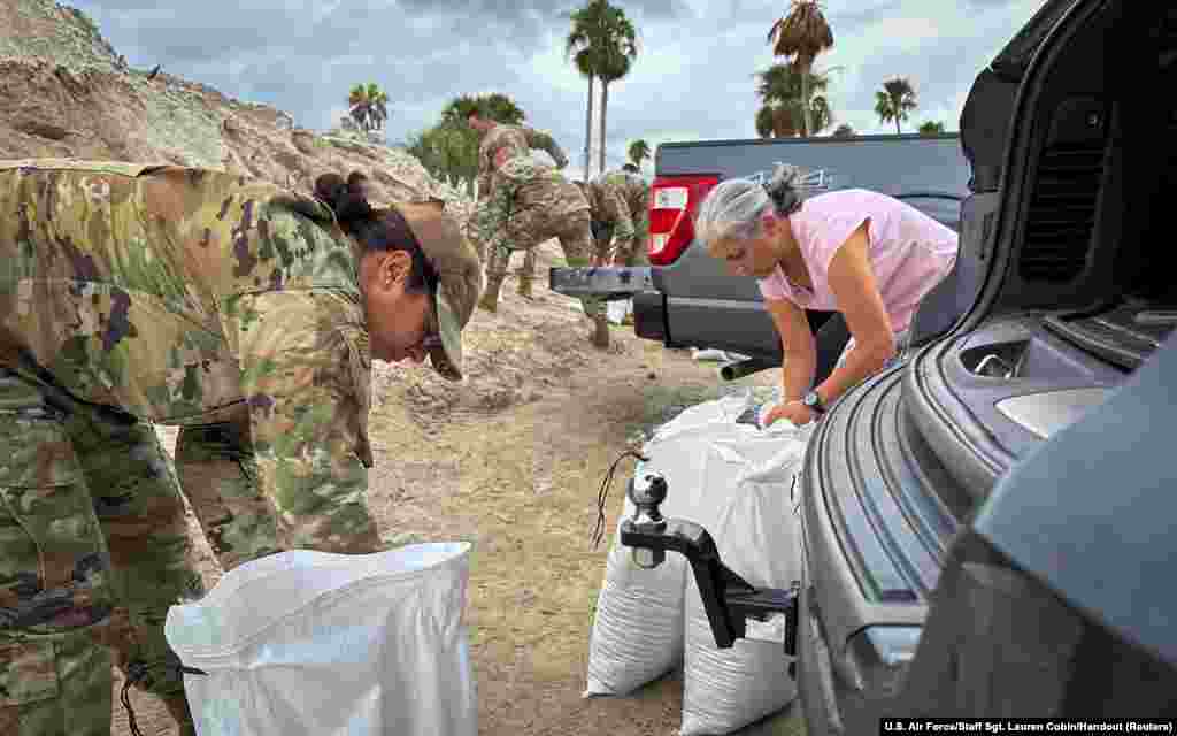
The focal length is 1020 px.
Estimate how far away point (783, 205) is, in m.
2.809
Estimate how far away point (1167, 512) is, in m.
0.989
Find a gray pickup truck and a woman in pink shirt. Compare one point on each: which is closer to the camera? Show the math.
Gray pickup truck: pixel (735, 300), depth ≈ 387.3 cm
Woman in pink shirt: pixel (828, 273), depth ≈ 267.5 cm
Comparison: 267.5 < 387.3
Closer to the camera: woman in pink shirt
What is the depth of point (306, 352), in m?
1.698
